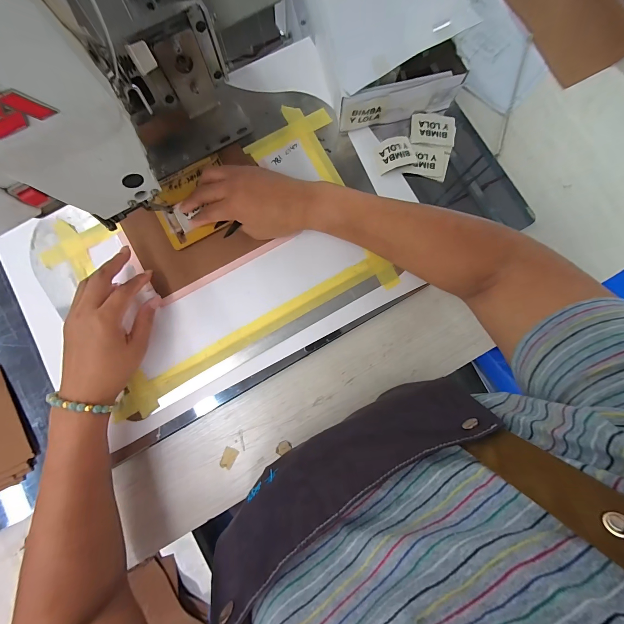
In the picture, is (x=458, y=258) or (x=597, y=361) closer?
(x=597, y=361)

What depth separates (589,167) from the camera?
1.268 ft

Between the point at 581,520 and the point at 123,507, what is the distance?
44.2cm

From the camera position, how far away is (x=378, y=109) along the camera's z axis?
0.346 m

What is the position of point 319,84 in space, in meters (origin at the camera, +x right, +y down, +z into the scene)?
(0.011, -0.316, 0.383)

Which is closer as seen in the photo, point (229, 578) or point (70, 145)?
point (70, 145)

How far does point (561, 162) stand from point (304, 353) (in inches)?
17.74

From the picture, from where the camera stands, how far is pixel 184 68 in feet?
1.012

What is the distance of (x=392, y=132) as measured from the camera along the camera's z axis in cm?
38.0

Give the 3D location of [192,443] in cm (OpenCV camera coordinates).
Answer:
(-15.0, 16.5, 34.7)

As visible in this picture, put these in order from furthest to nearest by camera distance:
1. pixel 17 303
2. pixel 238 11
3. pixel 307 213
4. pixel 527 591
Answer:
pixel 238 11, pixel 17 303, pixel 307 213, pixel 527 591

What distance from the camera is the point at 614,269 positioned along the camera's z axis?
36.3 centimetres

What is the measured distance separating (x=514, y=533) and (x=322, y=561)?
0.124m

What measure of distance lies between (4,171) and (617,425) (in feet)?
1.368

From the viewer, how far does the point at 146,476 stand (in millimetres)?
341

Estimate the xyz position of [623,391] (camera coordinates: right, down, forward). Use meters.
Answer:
(0.186, 0.048, 0.165)

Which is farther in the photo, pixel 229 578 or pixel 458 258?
pixel 458 258

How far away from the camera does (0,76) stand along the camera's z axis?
0.477 ft

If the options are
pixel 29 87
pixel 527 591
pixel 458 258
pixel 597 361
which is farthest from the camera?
pixel 458 258

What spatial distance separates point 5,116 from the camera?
0.518ft

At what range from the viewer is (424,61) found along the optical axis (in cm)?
38.4

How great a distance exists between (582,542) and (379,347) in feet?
0.774

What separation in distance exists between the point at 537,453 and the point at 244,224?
1.091 feet
